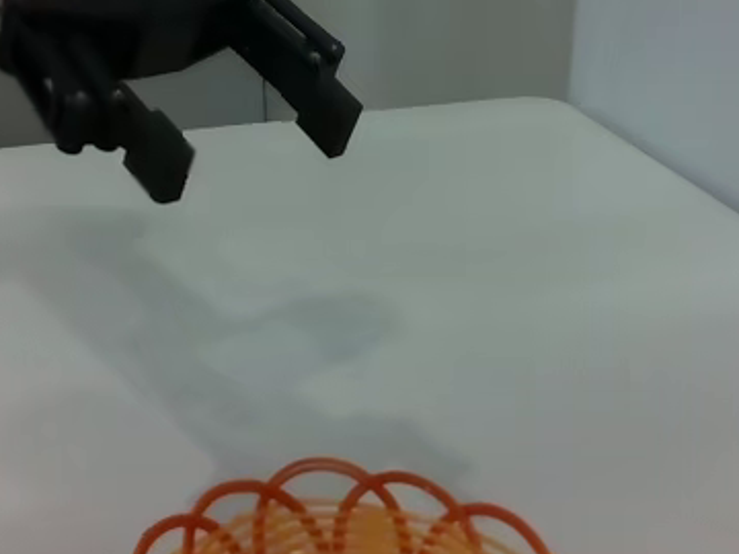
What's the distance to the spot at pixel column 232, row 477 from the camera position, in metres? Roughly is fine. approximately 0.45 m
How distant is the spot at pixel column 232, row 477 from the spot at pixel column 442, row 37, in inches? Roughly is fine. approximately 31 in
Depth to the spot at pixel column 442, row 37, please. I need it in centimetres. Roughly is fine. approximately 117 cm
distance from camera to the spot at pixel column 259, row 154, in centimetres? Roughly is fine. approximately 72 cm
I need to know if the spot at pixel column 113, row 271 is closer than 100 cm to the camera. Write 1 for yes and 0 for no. 1
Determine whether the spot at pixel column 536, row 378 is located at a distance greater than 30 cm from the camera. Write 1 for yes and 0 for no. 1
